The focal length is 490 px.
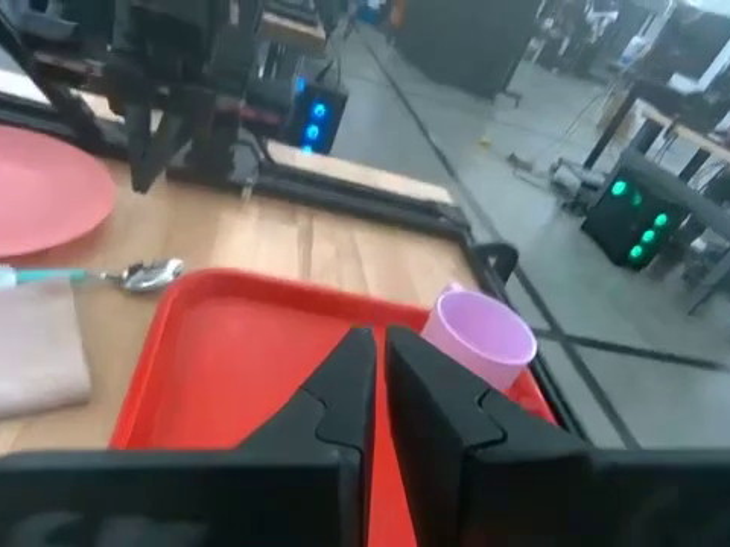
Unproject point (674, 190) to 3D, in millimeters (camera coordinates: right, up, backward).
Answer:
(1966, 529, -3233)

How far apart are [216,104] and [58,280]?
19.2 centimetres

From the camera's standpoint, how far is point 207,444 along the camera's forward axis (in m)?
0.333

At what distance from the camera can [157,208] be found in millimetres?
541

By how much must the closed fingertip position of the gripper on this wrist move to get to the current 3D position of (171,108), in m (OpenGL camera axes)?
(-0.140, 0.133, -0.225)

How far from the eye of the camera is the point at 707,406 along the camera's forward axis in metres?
2.325

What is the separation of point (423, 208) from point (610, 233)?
3220 mm

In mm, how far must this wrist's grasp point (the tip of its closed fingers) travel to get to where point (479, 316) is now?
349

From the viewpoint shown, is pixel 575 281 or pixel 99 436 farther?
pixel 575 281

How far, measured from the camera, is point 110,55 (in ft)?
1.052

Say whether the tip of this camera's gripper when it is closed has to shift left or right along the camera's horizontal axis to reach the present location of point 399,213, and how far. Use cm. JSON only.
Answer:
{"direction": "right", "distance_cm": 4.3}

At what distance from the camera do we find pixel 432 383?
78 mm

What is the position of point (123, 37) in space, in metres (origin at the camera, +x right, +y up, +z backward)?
(-0.160, 0.157, -0.316)

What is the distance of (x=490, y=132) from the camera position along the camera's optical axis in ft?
16.166

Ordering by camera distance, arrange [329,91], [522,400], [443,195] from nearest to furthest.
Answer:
[522,400] → [443,195] → [329,91]

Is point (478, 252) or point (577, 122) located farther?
point (577, 122)

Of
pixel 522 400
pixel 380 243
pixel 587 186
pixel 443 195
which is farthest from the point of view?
pixel 587 186

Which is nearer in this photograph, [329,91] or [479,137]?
[329,91]

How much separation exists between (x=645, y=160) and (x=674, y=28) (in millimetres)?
936

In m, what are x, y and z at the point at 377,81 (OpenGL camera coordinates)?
(0.125, 1.975, -5.062)

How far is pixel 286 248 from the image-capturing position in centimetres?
56.7

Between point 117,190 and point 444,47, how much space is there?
5.280 meters

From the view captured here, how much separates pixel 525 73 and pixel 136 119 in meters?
5.427

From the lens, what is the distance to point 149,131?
1.079 feet

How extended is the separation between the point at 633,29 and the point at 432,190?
16.094ft

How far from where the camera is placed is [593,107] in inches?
195.82

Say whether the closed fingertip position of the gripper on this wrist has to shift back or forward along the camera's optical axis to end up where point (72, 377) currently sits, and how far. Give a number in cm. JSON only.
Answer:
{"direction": "forward", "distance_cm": 21.4}
